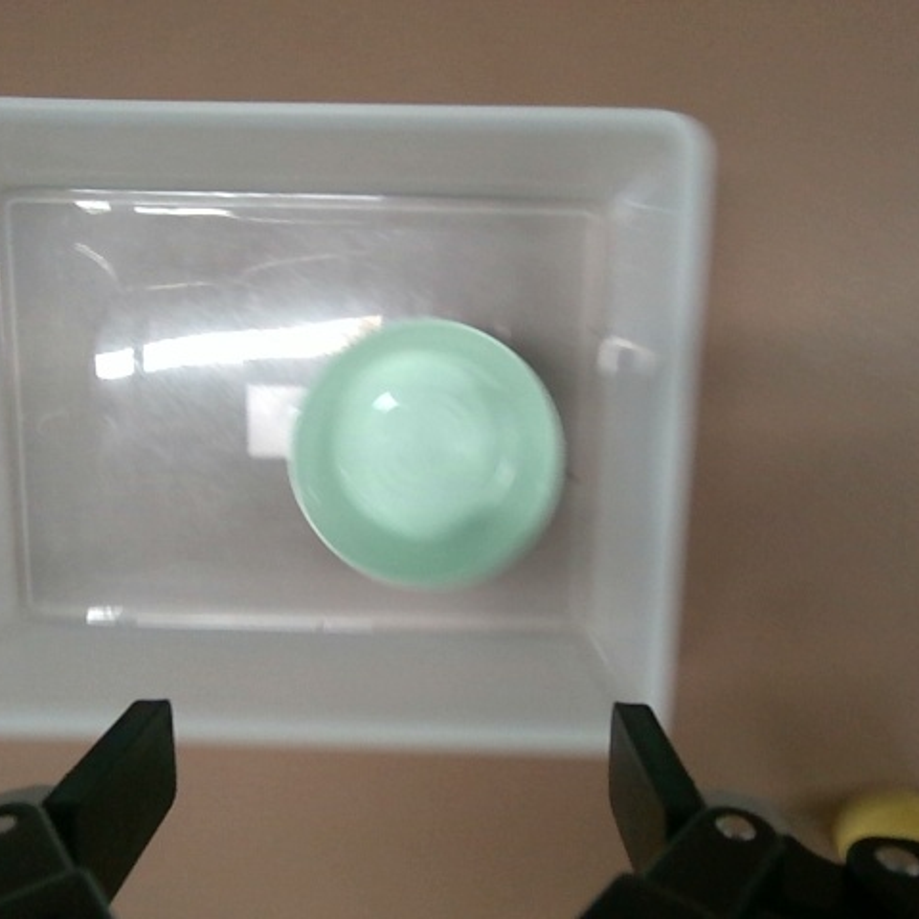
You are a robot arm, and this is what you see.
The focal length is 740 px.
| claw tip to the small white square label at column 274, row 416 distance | 23.5 cm |
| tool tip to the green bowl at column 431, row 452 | 22.1 cm |
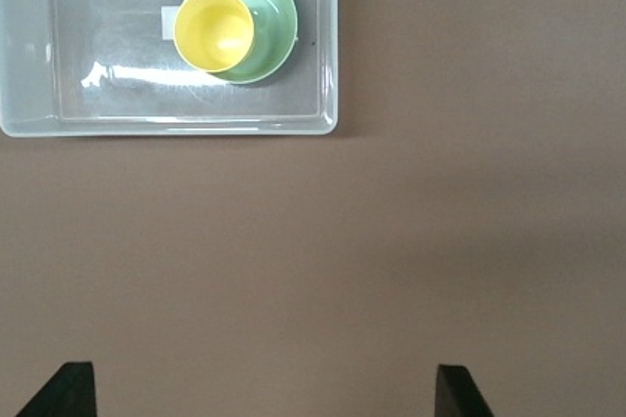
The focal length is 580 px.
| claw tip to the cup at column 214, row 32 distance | 44.8 cm |
